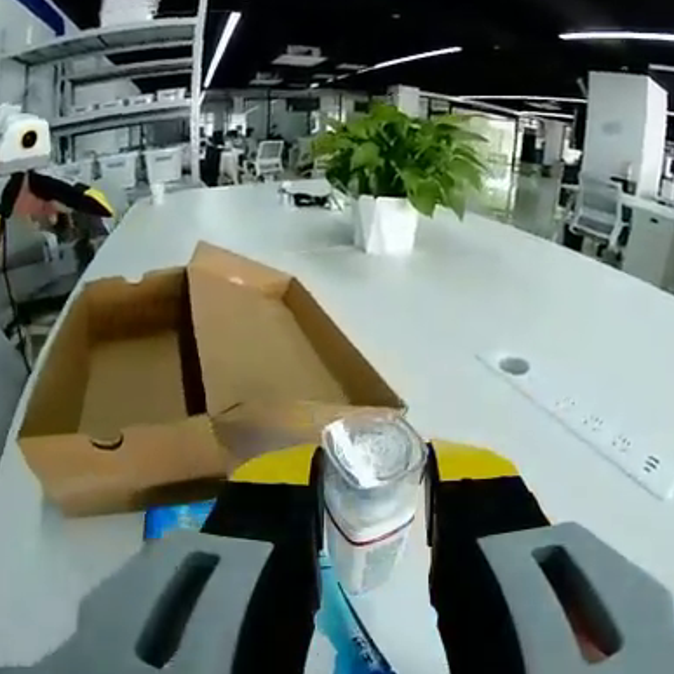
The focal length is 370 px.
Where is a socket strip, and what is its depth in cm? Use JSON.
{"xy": [622, 446], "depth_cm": 28.5}
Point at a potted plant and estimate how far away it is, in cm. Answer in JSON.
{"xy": [401, 164], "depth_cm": 69.2}
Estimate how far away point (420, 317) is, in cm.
53.4
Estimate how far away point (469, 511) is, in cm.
6.8
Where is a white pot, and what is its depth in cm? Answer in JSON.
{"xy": [385, 222], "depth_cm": 75.4}
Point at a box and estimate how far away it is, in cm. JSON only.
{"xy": [181, 373], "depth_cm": 37.1}
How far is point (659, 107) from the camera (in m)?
3.862
